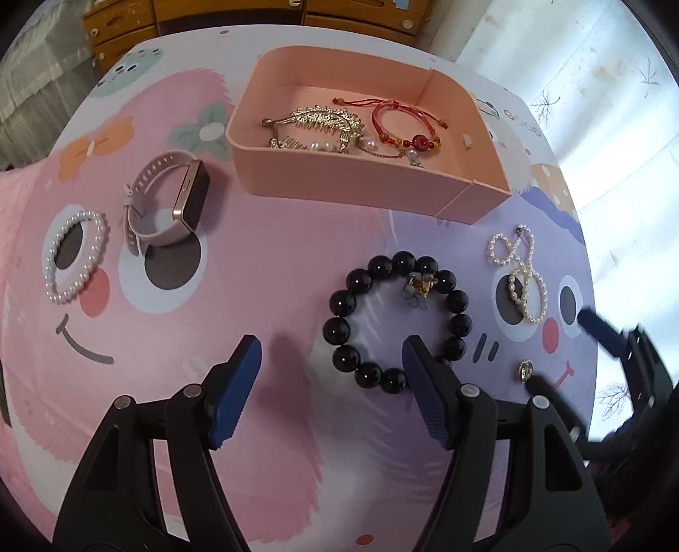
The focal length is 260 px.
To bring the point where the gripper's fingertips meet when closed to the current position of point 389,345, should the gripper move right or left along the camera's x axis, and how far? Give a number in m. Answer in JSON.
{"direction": "right", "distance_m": 0.034}

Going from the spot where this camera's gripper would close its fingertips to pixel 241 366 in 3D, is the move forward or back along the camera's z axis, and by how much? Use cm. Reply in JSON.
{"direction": "back", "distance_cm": 3.9}

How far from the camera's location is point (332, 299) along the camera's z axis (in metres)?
0.141

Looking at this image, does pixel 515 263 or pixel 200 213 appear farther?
pixel 515 263

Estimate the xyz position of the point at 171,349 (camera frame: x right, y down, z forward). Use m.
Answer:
(-0.094, 0.048, 0.126)

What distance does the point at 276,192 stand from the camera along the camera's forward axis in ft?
0.519

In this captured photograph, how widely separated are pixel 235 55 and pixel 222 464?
1.216 feet

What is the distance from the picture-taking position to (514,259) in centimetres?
18.3

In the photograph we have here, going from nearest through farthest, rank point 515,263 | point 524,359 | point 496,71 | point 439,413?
1. point 439,413
2. point 524,359
3. point 515,263
4. point 496,71

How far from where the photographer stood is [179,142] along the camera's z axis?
0.164 m

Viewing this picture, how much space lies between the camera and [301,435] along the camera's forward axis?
12.5 centimetres

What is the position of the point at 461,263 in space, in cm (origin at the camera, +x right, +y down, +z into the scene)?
(9.3, -0.2, 17.2)

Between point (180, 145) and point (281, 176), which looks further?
point (180, 145)

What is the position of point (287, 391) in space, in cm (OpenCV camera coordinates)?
(-2.5, 6.9, 13.1)

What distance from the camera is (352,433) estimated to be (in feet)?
0.424

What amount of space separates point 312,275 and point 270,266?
0.084 ft

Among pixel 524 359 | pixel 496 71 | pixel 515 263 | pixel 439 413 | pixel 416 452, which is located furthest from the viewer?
pixel 496 71

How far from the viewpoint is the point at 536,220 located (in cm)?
20.6

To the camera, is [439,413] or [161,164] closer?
[439,413]

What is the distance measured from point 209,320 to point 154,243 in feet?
0.194

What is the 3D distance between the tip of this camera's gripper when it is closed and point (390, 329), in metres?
0.040

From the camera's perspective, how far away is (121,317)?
0.123 meters

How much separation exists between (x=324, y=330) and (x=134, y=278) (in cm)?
12.6

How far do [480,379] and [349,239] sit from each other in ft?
0.441

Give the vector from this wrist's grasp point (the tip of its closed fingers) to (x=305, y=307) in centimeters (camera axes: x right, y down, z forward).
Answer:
(-1.6, -1.1, 1.6)

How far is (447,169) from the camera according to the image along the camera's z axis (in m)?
0.192

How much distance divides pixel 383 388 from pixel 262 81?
22.1cm
